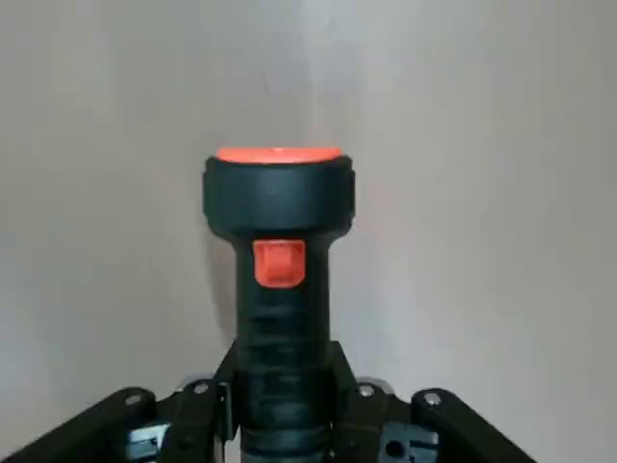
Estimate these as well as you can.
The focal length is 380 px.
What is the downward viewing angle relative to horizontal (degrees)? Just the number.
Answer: 74
